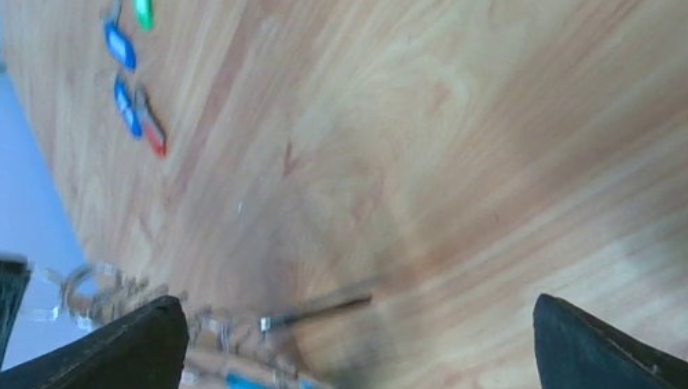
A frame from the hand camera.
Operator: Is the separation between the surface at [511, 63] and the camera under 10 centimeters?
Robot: No.
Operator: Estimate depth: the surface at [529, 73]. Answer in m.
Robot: 0.168
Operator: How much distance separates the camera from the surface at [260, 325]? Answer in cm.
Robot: 37.5
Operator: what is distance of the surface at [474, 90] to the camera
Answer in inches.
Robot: 7.3
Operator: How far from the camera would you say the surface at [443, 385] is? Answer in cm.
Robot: 23.7
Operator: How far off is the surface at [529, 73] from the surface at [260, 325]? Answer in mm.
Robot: 261
